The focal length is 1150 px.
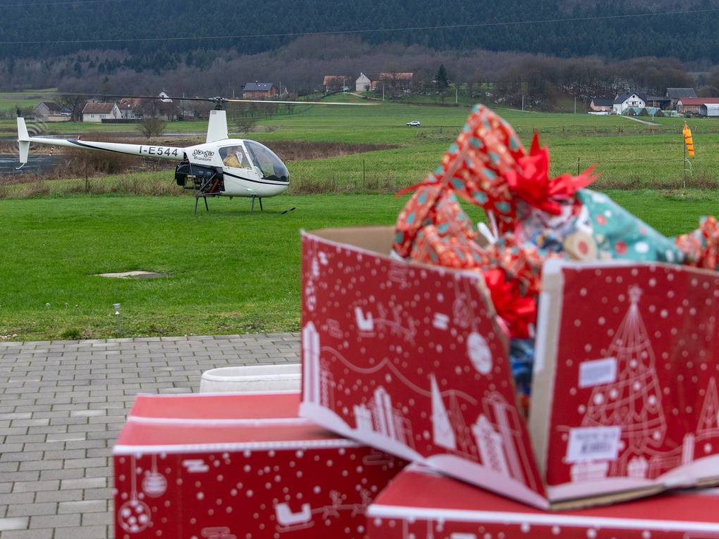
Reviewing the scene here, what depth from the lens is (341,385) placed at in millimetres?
2728

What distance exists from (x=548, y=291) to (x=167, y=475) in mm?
1087

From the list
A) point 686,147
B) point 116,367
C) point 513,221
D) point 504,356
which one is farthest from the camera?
point 686,147

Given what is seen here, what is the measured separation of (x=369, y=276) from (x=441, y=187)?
1.03 feet

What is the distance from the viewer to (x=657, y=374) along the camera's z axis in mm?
2272

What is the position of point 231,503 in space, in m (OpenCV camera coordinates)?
(-0.30, 0.55, 2.75)

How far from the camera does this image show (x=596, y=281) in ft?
7.10

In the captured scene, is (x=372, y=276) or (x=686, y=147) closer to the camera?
(x=372, y=276)

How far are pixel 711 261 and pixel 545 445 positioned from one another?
626mm

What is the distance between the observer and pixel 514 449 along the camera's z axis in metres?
2.25

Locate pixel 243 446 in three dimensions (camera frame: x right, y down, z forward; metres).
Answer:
(-0.27, 0.42, 2.74)

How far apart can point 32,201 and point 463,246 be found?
33.1 meters

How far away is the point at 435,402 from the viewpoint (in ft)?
7.94

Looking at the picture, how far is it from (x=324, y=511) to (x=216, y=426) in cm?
37

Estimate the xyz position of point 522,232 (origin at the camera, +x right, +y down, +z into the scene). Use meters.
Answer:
(0.36, -0.08, 2.56)

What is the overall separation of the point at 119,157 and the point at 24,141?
38.4 ft

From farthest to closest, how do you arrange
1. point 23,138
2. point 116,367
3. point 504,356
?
1. point 23,138
2. point 116,367
3. point 504,356

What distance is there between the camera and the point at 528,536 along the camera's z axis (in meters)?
2.21

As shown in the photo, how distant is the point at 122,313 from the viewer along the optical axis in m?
13.7

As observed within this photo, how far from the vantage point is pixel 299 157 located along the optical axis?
2408 inches

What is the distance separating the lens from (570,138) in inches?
2608

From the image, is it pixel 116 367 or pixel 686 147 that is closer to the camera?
pixel 116 367

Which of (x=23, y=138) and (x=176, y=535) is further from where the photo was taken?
(x=23, y=138)
